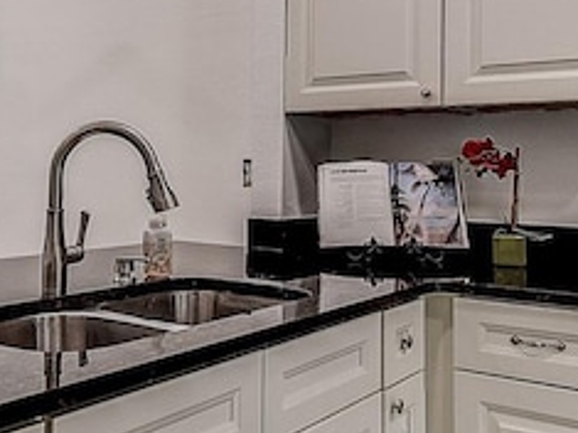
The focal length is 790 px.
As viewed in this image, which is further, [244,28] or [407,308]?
[244,28]

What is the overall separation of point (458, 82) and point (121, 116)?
145 centimetres

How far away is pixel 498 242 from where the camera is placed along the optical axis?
2.31 metres

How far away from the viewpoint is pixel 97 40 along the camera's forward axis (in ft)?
10.6

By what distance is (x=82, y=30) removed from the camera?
326cm

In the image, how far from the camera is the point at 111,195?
3.16 metres

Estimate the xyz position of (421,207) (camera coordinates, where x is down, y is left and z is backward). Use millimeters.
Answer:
(-29, -366, -2327)

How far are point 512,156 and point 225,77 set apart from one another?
109cm

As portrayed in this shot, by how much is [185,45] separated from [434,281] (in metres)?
1.49

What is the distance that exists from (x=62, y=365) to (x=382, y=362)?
3.11 ft

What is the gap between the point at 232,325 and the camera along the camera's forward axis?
1.34m

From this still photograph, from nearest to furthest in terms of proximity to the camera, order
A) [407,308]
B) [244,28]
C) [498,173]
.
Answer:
[407,308] < [498,173] < [244,28]

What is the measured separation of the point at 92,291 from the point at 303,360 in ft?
1.64

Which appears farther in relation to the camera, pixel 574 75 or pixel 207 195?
pixel 207 195

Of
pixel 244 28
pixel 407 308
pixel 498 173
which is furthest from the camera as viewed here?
pixel 244 28

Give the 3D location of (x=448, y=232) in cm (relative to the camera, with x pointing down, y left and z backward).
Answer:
(4, -44, -231)

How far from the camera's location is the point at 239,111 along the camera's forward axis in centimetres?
289

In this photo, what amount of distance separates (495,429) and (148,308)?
0.86 m

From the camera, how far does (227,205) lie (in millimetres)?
2906

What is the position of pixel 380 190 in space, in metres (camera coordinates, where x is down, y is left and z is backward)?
(-0.08, -0.25, -2.32)

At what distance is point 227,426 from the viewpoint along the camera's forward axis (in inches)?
49.8

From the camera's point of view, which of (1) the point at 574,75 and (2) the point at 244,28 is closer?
(1) the point at 574,75

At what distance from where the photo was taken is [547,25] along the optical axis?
6.99 feet
